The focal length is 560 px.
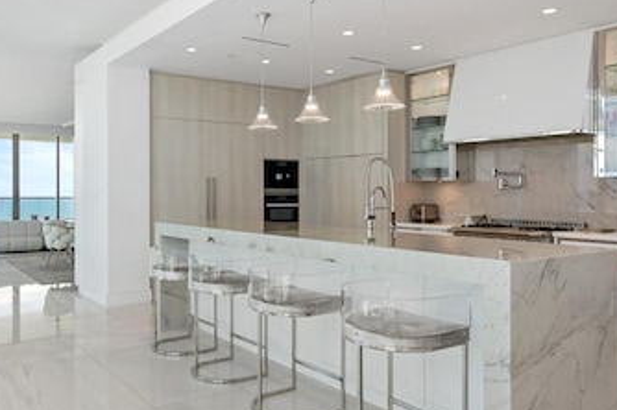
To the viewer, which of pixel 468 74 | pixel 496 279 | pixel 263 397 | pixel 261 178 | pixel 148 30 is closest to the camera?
pixel 496 279

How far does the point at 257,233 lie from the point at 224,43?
2.22 meters

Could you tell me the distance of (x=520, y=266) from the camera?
2.33m

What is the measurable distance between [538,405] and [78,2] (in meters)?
4.57

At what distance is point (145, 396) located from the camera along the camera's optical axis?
3.23 meters

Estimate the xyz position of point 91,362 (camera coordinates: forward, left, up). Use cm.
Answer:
(379, 154, -112)

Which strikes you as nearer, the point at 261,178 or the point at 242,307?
the point at 242,307

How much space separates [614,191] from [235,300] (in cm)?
347

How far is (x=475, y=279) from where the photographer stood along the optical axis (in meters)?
2.40

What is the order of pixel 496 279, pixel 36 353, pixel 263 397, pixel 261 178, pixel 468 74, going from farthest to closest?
pixel 261 178, pixel 468 74, pixel 36 353, pixel 263 397, pixel 496 279

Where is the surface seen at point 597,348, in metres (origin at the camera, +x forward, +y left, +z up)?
(2.73, -1.27, -0.64)

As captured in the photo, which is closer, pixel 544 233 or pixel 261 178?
pixel 544 233

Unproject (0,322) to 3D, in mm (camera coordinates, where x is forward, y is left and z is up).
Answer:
(4821, 2843, -1088)

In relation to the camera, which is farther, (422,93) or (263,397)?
(422,93)

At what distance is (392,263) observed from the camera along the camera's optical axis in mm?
2735

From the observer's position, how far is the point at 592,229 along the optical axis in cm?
521

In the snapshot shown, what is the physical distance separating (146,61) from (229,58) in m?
0.91

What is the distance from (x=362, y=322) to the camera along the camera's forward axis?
2.52m

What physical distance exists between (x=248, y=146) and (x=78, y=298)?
270 centimetres

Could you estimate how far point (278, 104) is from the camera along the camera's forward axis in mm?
7219

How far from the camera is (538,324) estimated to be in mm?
2424

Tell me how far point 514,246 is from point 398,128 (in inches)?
147

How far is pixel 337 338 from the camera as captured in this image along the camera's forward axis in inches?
138
